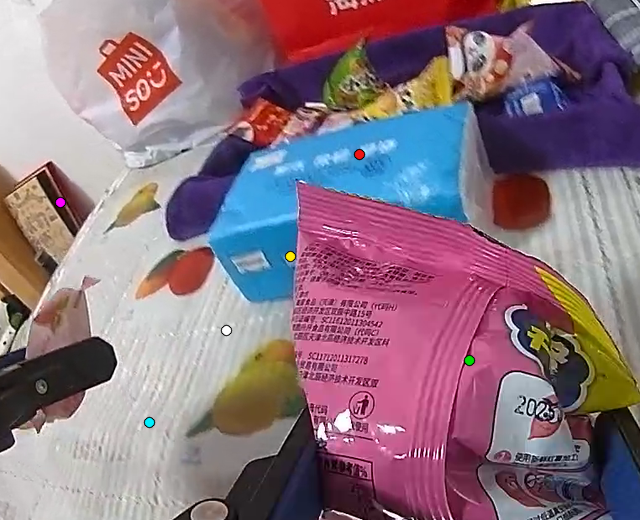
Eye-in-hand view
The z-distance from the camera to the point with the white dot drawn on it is 32.8 cm.
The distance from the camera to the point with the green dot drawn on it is 9.1 cm.
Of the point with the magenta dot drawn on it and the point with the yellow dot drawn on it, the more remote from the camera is the point with the magenta dot drawn on it.
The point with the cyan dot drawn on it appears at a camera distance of 30.1 cm.
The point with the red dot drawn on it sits 28.2 cm from the camera.
